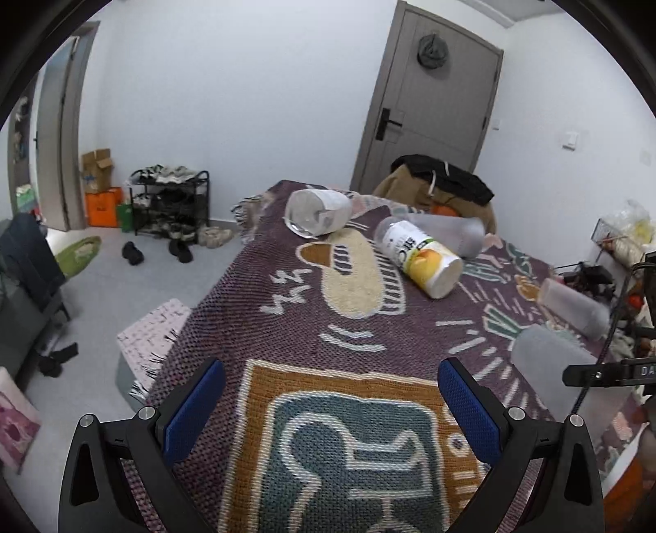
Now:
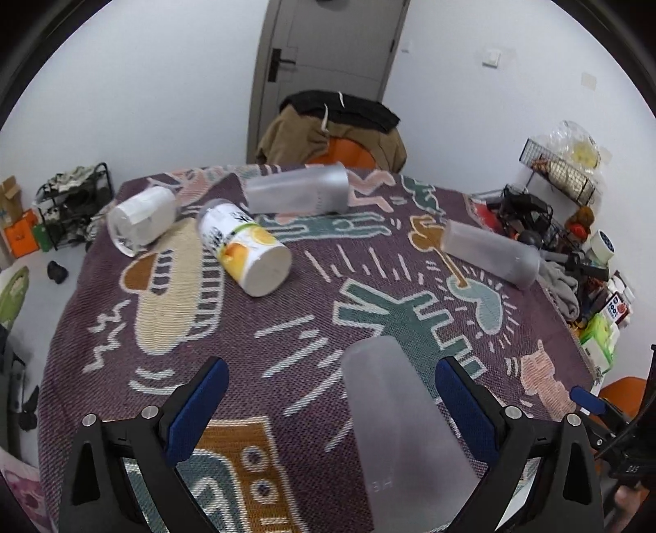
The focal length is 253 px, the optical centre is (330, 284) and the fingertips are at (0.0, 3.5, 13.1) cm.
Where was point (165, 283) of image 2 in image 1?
[347, 268]
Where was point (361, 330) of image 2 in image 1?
[503, 338]
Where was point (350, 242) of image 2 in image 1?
[481, 281]
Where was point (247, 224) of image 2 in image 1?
[433, 239]
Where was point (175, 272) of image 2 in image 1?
[354, 263]
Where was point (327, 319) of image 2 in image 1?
[481, 326]
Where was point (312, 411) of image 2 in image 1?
[485, 383]
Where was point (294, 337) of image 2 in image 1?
[463, 332]
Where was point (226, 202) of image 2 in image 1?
[405, 220]
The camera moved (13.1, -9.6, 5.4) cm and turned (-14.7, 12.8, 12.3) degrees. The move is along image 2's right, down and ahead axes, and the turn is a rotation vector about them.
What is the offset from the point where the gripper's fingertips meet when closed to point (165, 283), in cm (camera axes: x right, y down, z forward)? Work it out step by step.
In image 1: (347, 268)
Lens distortion: too large to triangulate
Depth ≈ 25.0 cm
Right of the camera ≈ -19.3 cm
Down from the camera ≈ -0.2 cm
From the fingertips = (right, down, depth) - fingertips = (-19.3, -0.2, 25.0) - (0.0, 3.5, 13.1) = (-19.3, -3.7, 11.9) cm
Would the fingertips close on that exact spot? no
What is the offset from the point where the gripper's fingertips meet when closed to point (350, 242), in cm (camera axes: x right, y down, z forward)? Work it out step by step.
In image 1: (481, 281)
Lens distortion: too large to triangulate
Depth ≈ 36.7 cm
Right of the camera ≈ 3.0 cm
Down from the camera ≈ -6.3 cm
From the fingertips = (right, down, depth) - fingertips = (3.0, -6.3, 36.7) - (0.0, 3.5, 13.1) = (3.0, -9.8, 23.6) cm
Would the fingertips close on that exact spot? no
